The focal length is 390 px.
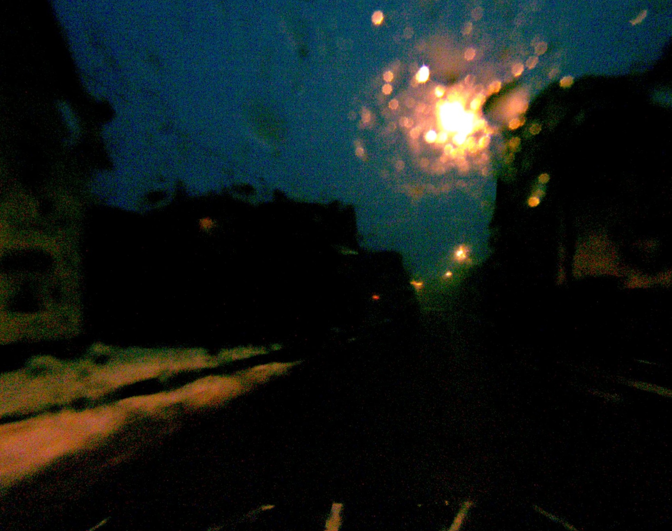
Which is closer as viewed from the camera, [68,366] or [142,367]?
[142,367]

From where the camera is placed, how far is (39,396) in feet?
18.8

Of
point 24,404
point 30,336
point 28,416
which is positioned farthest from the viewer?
point 30,336

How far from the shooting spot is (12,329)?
7.93m

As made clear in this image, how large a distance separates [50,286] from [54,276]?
0.96ft

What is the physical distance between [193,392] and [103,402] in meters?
1.36

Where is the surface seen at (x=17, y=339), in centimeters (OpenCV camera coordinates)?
(-680, 160, 804)

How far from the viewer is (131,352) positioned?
12119mm

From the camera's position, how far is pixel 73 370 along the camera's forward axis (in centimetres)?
814

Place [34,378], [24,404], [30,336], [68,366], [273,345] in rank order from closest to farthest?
[24,404]
[34,378]
[30,336]
[68,366]
[273,345]

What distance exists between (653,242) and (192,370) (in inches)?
687

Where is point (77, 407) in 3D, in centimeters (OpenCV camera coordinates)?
(-395, 216, 561)

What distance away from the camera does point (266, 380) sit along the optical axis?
8339 mm

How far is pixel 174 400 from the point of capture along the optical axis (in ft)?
19.6

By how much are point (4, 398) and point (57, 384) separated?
37.6 inches

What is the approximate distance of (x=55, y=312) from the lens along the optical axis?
9329 mm

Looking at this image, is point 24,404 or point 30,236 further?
point 30,236

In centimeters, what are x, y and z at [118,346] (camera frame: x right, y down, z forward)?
(-782, 293, 1348)

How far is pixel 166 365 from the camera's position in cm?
917

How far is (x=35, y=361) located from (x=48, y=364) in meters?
0.49

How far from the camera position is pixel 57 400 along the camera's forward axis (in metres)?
5.66

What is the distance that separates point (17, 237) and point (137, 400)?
4842 millimetres

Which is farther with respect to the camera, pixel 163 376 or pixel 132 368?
pixel 132 368
